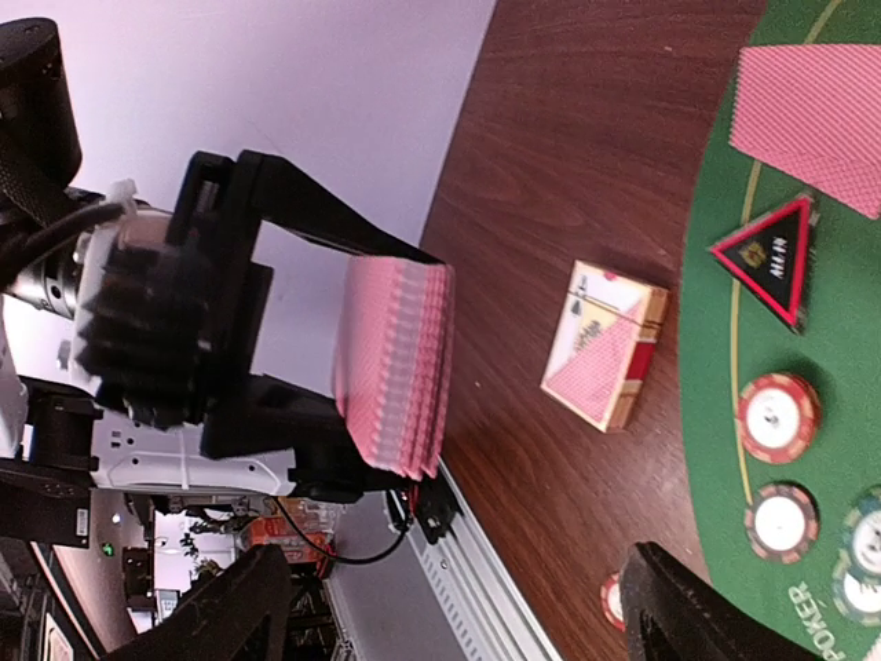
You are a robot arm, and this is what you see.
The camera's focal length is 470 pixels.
Do you need to move left to be aligned with the triangle marker at pixel (766, 254)? Reply YES or NO.
NO
How far must the fingertips go to be at the box at pixel (613, 313)?
206 mm
What vertical correction in the tool frame aligns the tool tip with the triangle marker at pixel (766, 254)?
Up 44 mm
How far ahead along the tool axis is the triangle marker at pixel (766, 254) from the TCP?
122 mm
